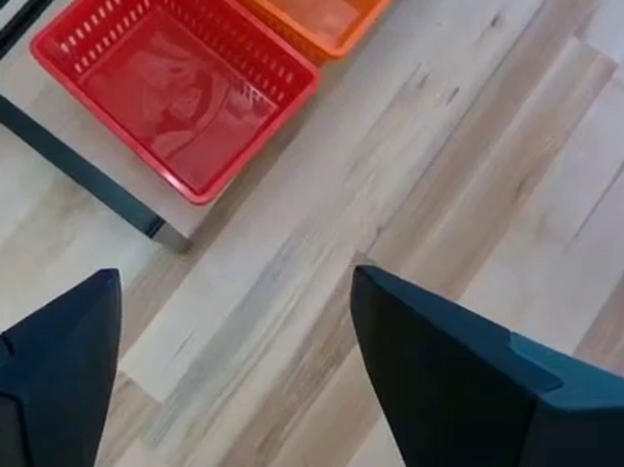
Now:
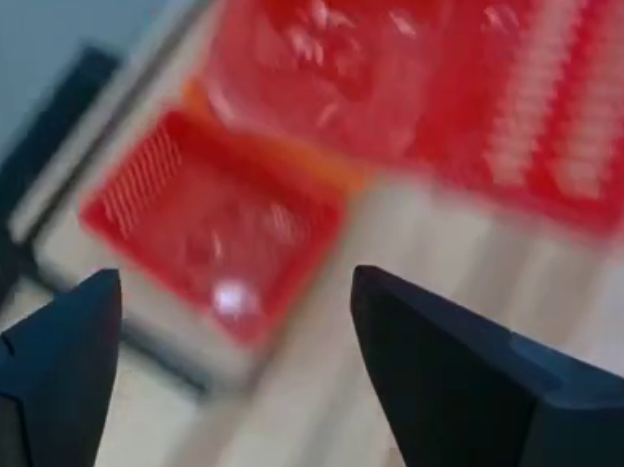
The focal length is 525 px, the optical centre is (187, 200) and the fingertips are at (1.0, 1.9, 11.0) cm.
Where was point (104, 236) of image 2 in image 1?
[58, 74]
